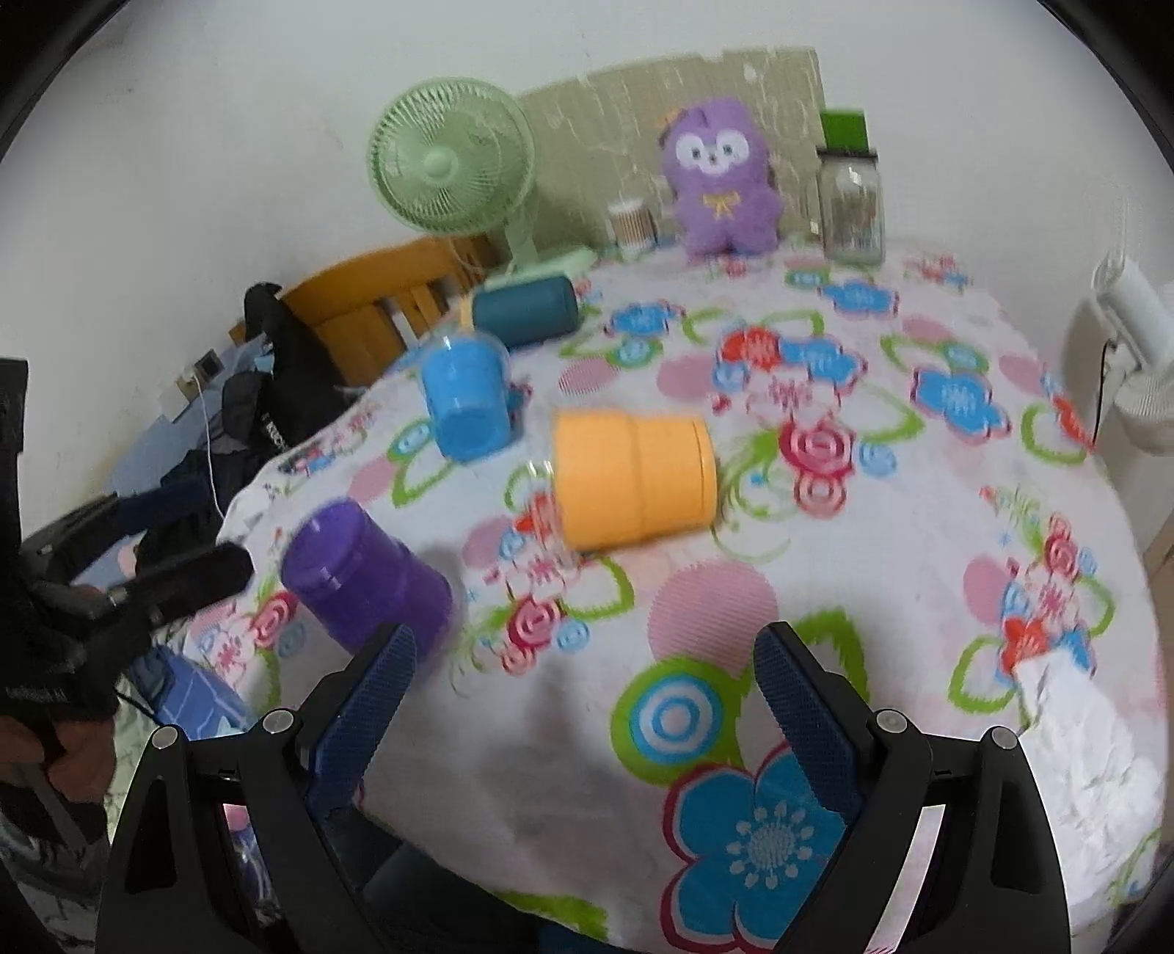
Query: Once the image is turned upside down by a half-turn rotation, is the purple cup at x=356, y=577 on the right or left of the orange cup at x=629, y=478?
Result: Right.
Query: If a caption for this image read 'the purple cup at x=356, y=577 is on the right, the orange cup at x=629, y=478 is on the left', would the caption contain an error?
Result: Yes.
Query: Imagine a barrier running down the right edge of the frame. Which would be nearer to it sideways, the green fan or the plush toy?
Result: The plush toy.
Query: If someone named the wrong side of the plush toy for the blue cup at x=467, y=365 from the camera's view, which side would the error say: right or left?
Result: Right.
